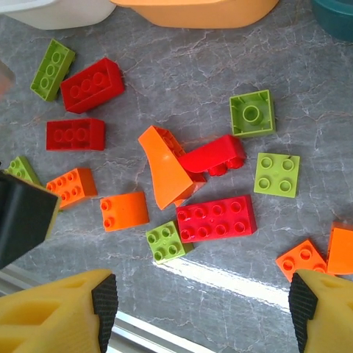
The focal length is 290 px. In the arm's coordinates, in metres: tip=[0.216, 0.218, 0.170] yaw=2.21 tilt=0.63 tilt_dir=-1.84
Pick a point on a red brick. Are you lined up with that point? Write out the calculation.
Red brick: pixel (216, 219)
Where the gripper would land if it went straight down: (280, 223)
Offset right in the image ≈ -0.049 m
Offset up in the image ≈ 0.003 m
Image right, in the arm's axes = (cos(yaw), sin(yaw)) = (cos(2.21), sin(2.21)) = (-0.597, 0.803)
Image up, in the arm's axes = (-sin(yaw), cos(yaw)) = (-0.803, -0.597)
Move = offset right · image right + offset up · image up = -0.049 · (-0.597, 0.803) + 0.003 · (-0.803, -0.597) = (0.027, -0.041) m
Goal = tip + move = (0.216, 0.218) + (0.027, -0.041) = (0.243, 0.177) m
Distance to move = √(0.027² + (-0.041)²) = 0.049 m
Lined up (within 0.02 m)? 0.049 ≥ 0.02, so no
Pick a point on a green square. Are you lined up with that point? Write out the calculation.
Green square: pixel (167, 241)
Where the gripper would land if it went straight down: (280, 223)
Offset right in the image ≈ -0.095 m
Offset up in the image ≈ -0.018 m
Image right, in the arm's axes = (cos(yaw), sin(yaw)) = (cos(2.21), sin(2.21)) = (-0.597, 0.803)
Image up, in the arm's axes = (-sin(yaw), cos(yaw)) = (-0.803, -0.597)
Move = offset right · image right + offset up · image up = -0.095 · (-0.597, 0.803) + (-0.018) · (-0.803, -0.597) = (0.071, -0.066) m
Goal = tip + move = (0.216, 0.218) + (0.071, -0.066) = (0.287, 0.152) m
Distance to move = √(0.071² + (-0.066)²) = 0.097 m
Lined up (within 0.02 m)? 0.097 ≥ 0.02, so no
